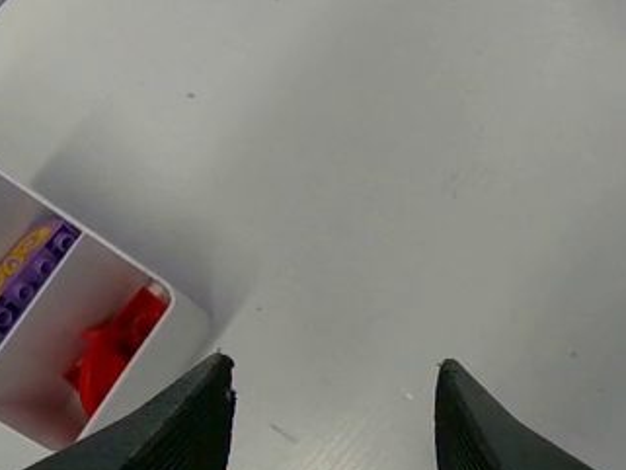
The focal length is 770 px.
Query: What's the as-the-crow-flies distance from pixel (338, 246) to pixel (375, 435), in mm?
Result: 107 mm.
Query: Give the range difference of pixel (86, 205) relative to pixel (121, 266). I need it in mm.
Result: 69 mm.
Query: how about pixel (338, 246), is it farther than 200 mm from the camera
Yes or no?
Result: Yes.
Query: what is distance of pixel (375, 435) to the camera
I need it in mm.
Result: 399 mm.
Query: Measured from the camera, is pixel (525, 447) farther than pixel (6, 223)? Yes or no?
Result: No.
Query: i need the depth for pixel (199, 313)
I need it in mm.
Result: 408 mm.
